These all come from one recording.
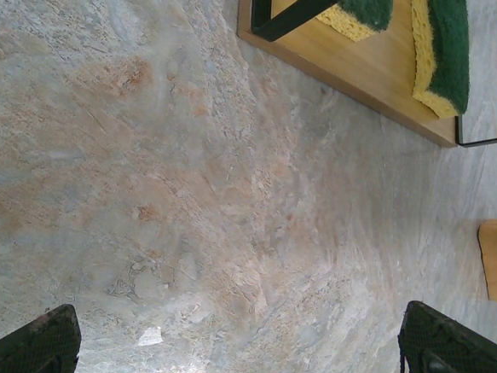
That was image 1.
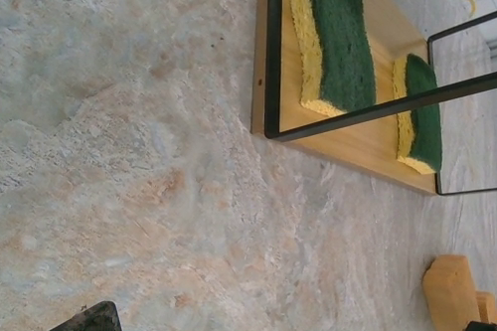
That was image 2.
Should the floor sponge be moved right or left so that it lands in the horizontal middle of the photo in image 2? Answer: Left.
